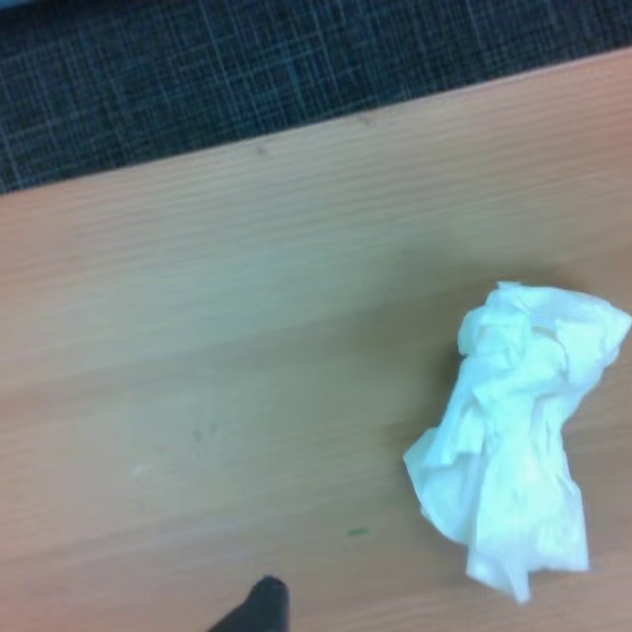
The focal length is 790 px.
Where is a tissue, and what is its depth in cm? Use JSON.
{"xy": [495, 487], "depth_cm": 23.4}
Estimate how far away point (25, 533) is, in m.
0.27
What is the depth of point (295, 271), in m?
0.27
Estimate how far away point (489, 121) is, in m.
0.27
